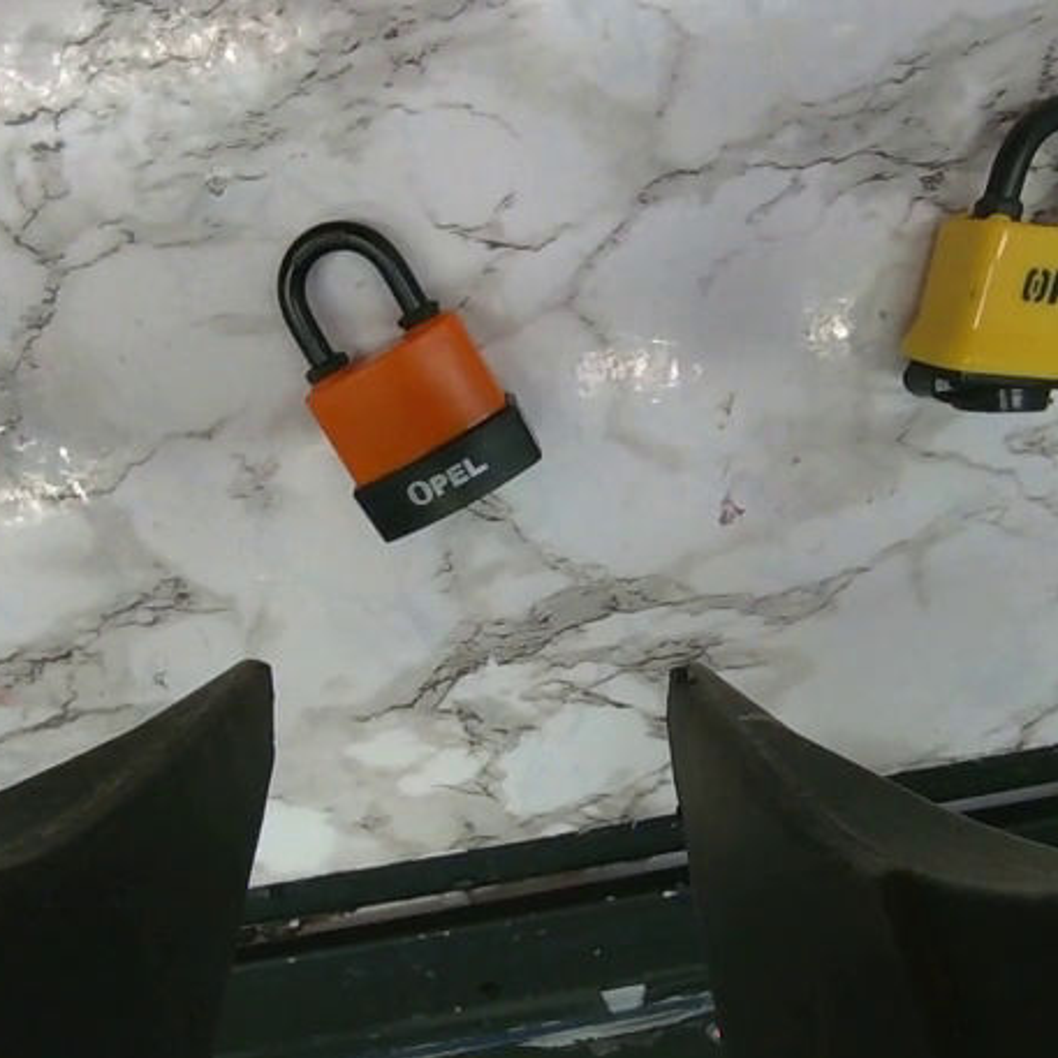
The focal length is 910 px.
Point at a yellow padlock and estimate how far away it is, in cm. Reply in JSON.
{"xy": [1026, 302], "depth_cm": 20.6}
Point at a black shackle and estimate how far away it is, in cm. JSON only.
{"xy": [332, 237], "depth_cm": 20.8}
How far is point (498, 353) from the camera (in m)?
0.230
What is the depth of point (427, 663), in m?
0.270
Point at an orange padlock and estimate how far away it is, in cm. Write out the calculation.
Position in the image: (420, 422)
Opposite edges: (310, 232), (465, 503)
Apparent size = sqrt((465 - 310)**2 + (503 - 232)**2) = 312 px
Physical size ~ 7.2 cm
Distance = focal length * physical size / apparent size = 910 * 7.2 / 312 = 21.0 cm
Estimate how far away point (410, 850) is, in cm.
30.4
